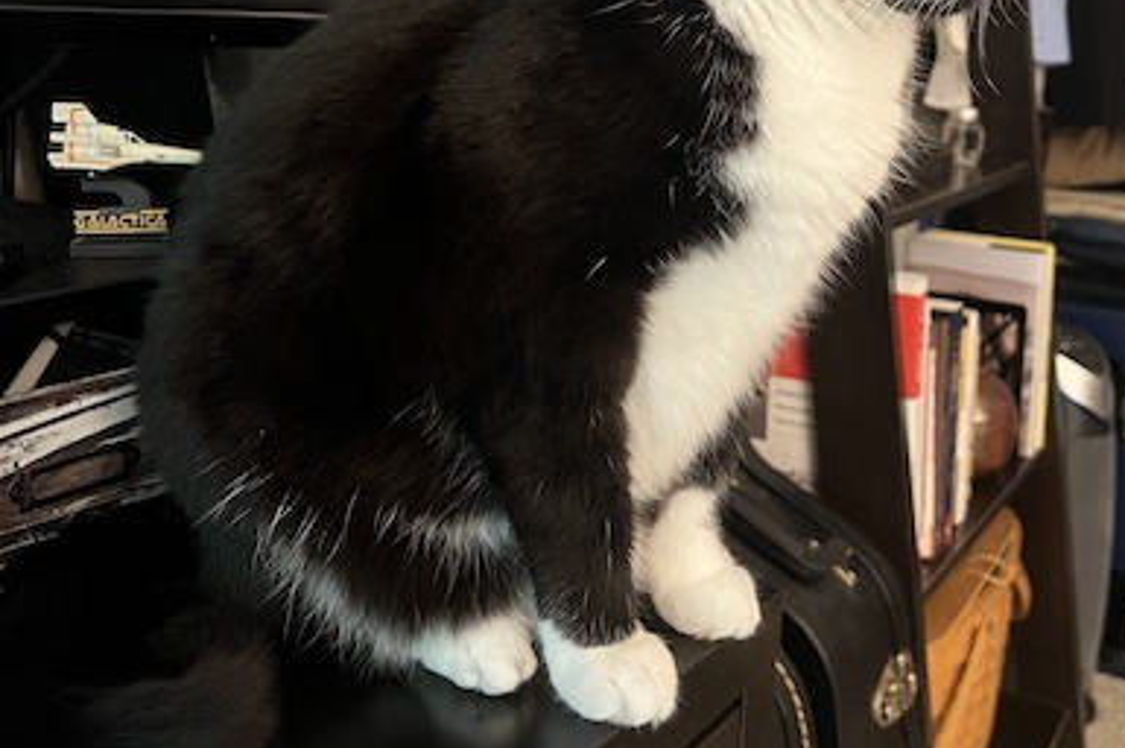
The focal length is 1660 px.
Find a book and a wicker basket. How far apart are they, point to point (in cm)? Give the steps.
Book: pixel (942, 425), depth ≈ 154.3 cm
Wicker basket: pixel (974, 647), depth ≈ 162.6 cm
Gap in the image plane ≈ 23.6 cm
Depth gap = 162.6 - 154.3 = 8.3 cm
Straight-line distance = √(gap in the image plane² + depth gap²) = √(23.6² + 8.3²) = 25.0 cm
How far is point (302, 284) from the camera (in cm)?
94.8
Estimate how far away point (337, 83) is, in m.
0.978
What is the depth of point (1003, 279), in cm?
172.6
